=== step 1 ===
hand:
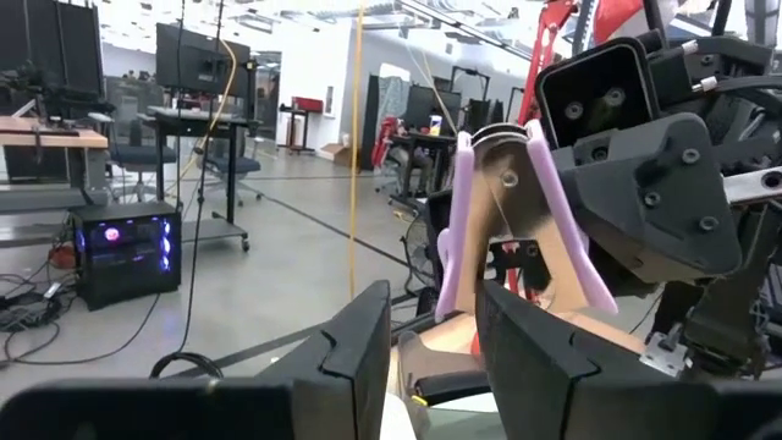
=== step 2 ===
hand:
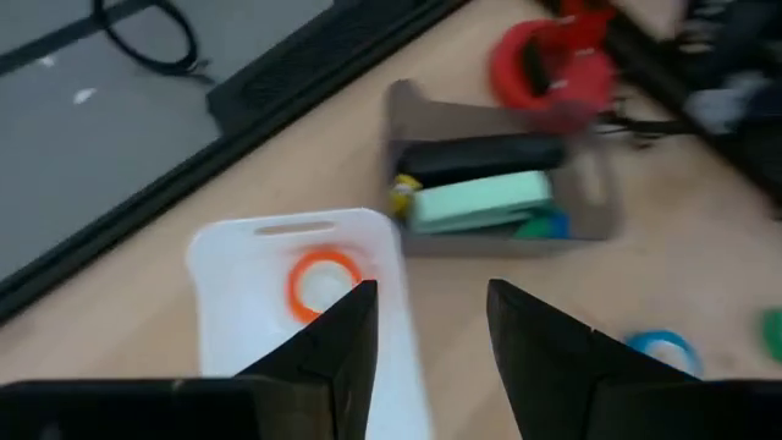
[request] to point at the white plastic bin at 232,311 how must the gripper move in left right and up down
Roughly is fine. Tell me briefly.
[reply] 13 centimeters left and 11 centimeters down in the tool frame.
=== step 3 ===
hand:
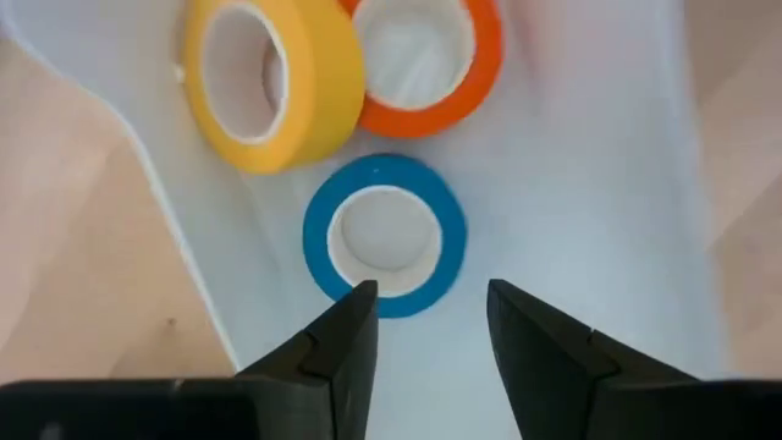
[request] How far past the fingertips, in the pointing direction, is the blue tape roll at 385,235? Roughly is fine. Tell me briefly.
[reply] 6 centimeters ahead.
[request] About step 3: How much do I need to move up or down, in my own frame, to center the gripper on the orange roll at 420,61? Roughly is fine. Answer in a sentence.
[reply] Shift 6 centimeters up to line up.
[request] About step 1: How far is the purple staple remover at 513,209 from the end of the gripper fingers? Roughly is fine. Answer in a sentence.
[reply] That's about 3 centimeters.
